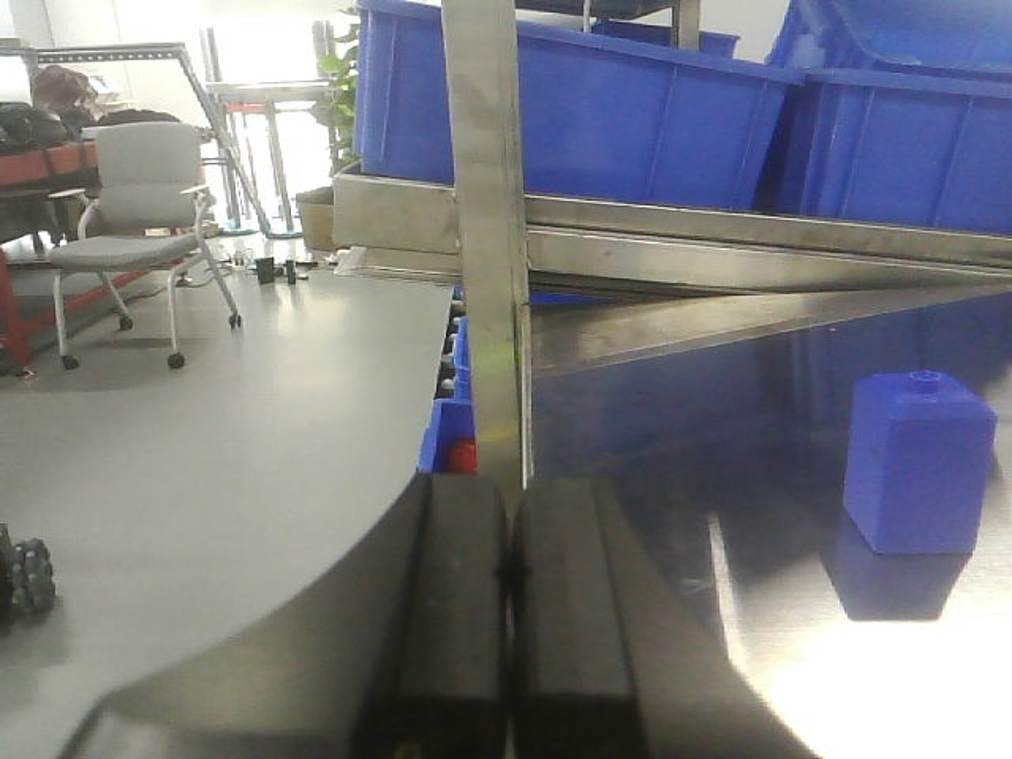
[request] Report the longest visible dimension of the plain blue plastic block at x=922, y=430. Tell me briefly.
[reply] It comes to about 0.081 meters.
